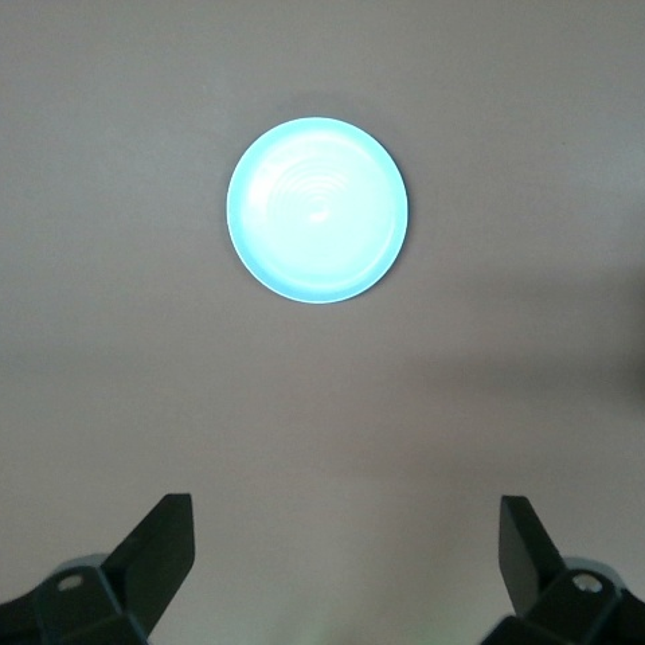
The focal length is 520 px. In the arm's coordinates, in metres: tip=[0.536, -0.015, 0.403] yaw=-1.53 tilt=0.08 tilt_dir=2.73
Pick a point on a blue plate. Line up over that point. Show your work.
Blue plate: at (319, 208)
Spot straight below the gripper: (383, 323)
Offset right in the picture ~ -0.065 m
Offset up in the picture ~ 0.124 m
Picture right, in the arm's axes = (cos(yaw), sin(yaw)) = (cos(-1.53), sin(-1.53)) = (0.041, -0.999)
Picture up, in the arm's axes = (-sin(yaw), cos(yaw)) = (0.999, 0.041)
Move = offset right * picture right + offset up * picture up = -0.065 * (0.041, -0.999) + 0.124 * (0.999, 0.041) = (0.121, 0.070) m
New position = tip + move = (0.536, -0.015) + (0.121, 0.070) = (0.657, 0.055) m
Distance to move = sqrt(0.121**2 + 0.070**2) = 0.140 m
Lined up already (within 0.02 m)? 0.140 >= 0.02, so no
